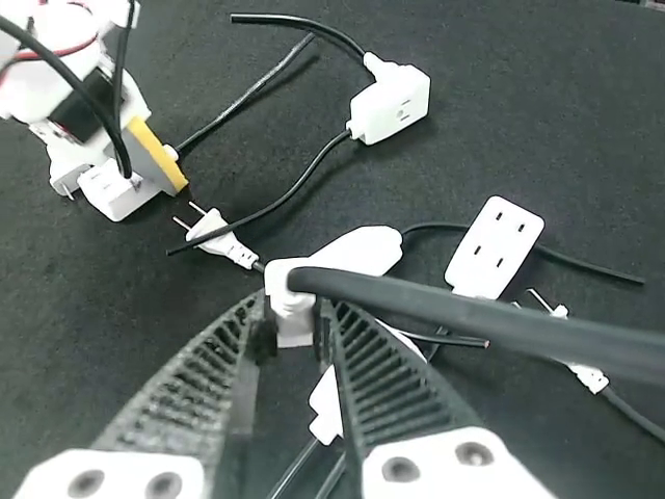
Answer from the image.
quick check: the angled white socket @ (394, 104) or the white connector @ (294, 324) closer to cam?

The white connector

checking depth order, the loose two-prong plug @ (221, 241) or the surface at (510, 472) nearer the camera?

The surface at (510, 472)

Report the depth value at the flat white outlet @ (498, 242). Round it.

0.23 m

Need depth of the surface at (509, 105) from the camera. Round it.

0.30 m

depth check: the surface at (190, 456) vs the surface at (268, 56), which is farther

The surface at (268, 56)

